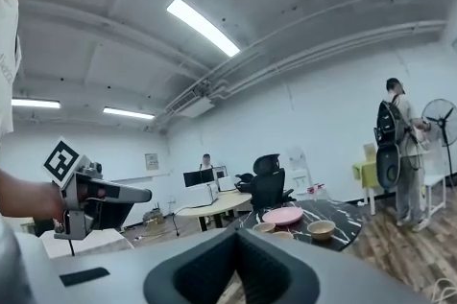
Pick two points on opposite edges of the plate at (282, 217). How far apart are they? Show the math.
Real size ≈ 23.8 cm
Opposite edges: (263, 220), (302, 212)
Size in the image = sqrt((302 - 263)^2 + (220 - 212)^2) = 40 px
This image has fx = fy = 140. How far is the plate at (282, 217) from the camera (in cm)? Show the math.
Distance from the camera = focal length * real size / size in the image = 140 * 23.8 / 40 = 83.3 cm
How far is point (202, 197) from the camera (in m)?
1.63
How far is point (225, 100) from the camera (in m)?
3.64
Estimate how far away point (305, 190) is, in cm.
239.0
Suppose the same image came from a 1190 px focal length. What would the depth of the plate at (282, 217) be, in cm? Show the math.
Distance from the camera = focal length * real size / size in the image = 1190 * 23.8 / 40 = 708.0 cm
